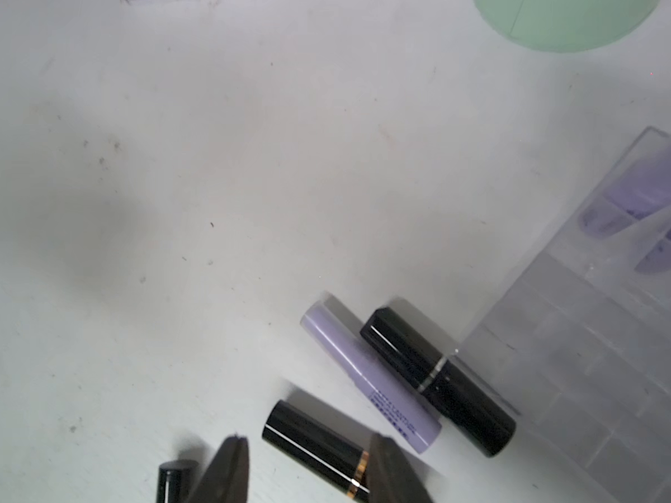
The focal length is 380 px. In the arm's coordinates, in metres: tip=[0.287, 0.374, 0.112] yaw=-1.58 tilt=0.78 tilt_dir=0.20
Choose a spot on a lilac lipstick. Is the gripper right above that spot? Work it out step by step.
Lilac lipstick: at (371, 385)
Going straight down, the gripper lands at: (345, 411)
Offset right in the image: about 0.014 m
Offset up in the image: about 0.012 m
Image right, in the arm's axes = (cos(yaw), sin(yaw)) = (cos(-1.58), sin(-1.58)) = (-0.009, -1.000)
Image up, in the arm's axes = (-sin(yaw), cos(yaw)) = (1.000, -0.009)
Move = offset right * image right + offset up * image up = 0.014 * (-0.009, -1.000) + 0.012 * (1.000, -0.009) = (0.012, -0.014) m
New position = tip + move = (0.287, 0.374) + (0.012, -0.014) = (0.299, 0.360) m
Length of the move = sqrt(0.012^2 + (-0.014)^2) = 0.018 m
Lined up (within 0.02 m)? 0.018 < 0.02, so yes
